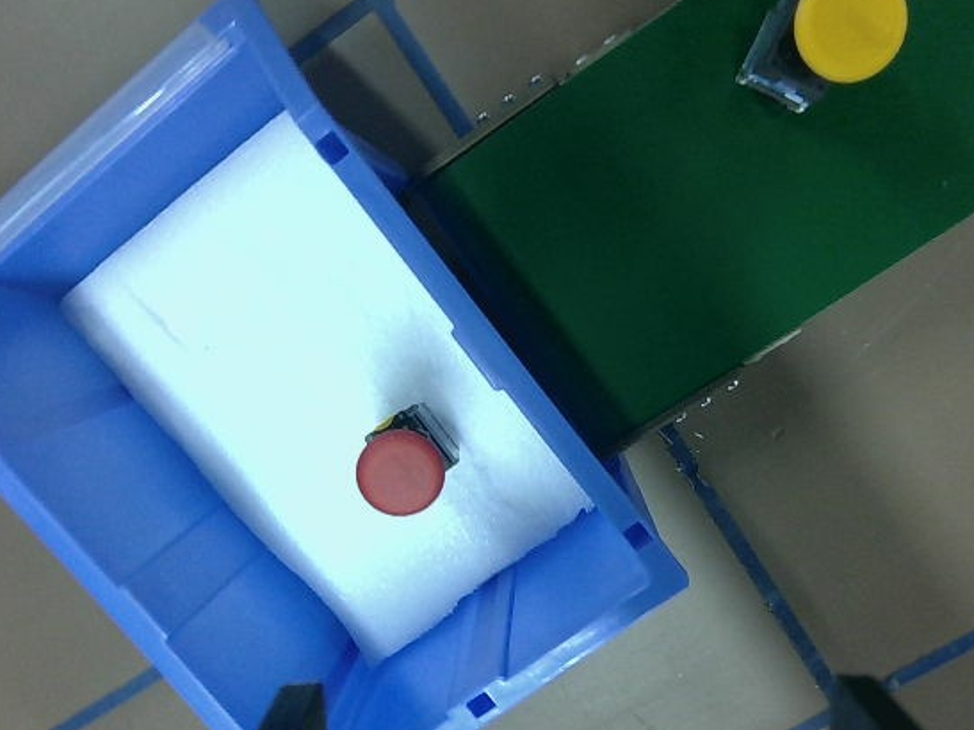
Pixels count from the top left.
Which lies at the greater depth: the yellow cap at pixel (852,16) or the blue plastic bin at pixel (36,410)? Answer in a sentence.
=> The blue plastic bin is further.
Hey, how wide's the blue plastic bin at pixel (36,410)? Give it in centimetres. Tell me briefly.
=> Approximately 19.6cm.
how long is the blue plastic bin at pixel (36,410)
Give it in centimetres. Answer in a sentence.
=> I make the blue plastic bin at pixel (36,410) about 32.1cm.
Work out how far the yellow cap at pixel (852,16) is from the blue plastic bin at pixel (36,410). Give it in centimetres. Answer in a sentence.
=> I get 36.6cm.
